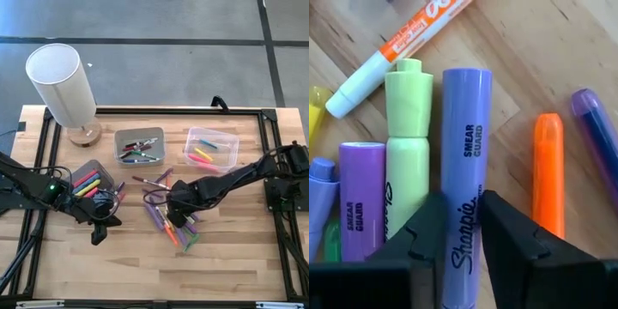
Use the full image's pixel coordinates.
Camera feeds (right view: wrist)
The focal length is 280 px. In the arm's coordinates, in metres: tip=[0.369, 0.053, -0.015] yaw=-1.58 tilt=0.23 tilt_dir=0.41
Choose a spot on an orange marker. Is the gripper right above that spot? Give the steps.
Orange marker: pixel (547, 171)
Going straight down, the gripper lands at: (465, 202)
Error right in the picture ≈ 0.026 m
Error up in the picture ≈ 0.015 m
Picture right, in the arm's axes = (cos(yaw), sin(yaw)) = (cos(-1.58), sin(-1.58)) = (-0.009, -1.000)
Picture up, in the arm's axes = (-sin(yaw), cos(yaw)) = (1.000, -0.009)
Move = error right * picture right + error up * picture up = 0.026 * (-0.009, -1.000) + 0.015 * (1.000, -0.009) = (0.015, -0.026) m
New position = tip + move = (0.369, 0.053) + (0.015, -0.026) = (0.384, 0.027) m
Distance to move = sqrt(0.015^2 + (-0.026)^2) = 0.030 m
Lined up (within 0.02 m)? 0.030 >= 0.02, so no
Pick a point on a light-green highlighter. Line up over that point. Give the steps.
Light-green highlighter: pixel (408, 146)
Going straight down, the gripper lands at: (465, 202)
Error right in the picture ≈ -0.017 m
Error up in the picture ≈ 0.025 m
Picture right, in the arm's axes = (cos(yaw), sin(yaw)) = (cos(-1.58), sin(-1.58)) = (-0.009, -1.000)
Picture up, in the arm's axes = (-sin(yaw), cos(yaw)) = (1.000, -0.009)
Move = error right * picture right + error up * picture up = -0.017 * (-0.009, -1.000) + 0.025 * (1.000, -0.009) = (0.025, 0.017) m
New position = tip + move = (0.369, 0.053) + (0.025, 0.017) = (0.394, 0.070) m
Distance to move = sqrt(0.025^2 + 0.017^2) = 0.030 m
Already lined up (within 0.02 m)? 0.030 >= 0.02, so no
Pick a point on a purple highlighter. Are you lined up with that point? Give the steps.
Purple highlighter: pixel (465, 137)
Going straight down, the gripper lands at: (465, 202)
Error right in the picture ≈ 0.000 m
Error up in the picture ≈ 0.027 m
Picture right, in the arm's axes = (cos(yaw), sin(yaw)) = (cos(-1.58), sin(-1.58)) = (-0.009, -1.000)
Picture up, in the arm's axes = (-sin(yaw), cos(yaw)) = (1.000, -0.009)
Move = error right * picture right + error up * picture up = 0.000 * (-0.009, -1.000) + 0.027 * (1.000, -0.009) = (0.027, 0.000) m
New position = tip + move = (0.369, 0.053) + (0.027, 0.000) = (0.396, 0.053) m
Distance to move = sqrt(0.027^2 + 0.000^2) = 0.027 m
Lined up (within 0.02 m)? 0.027 >= 0.02, so no
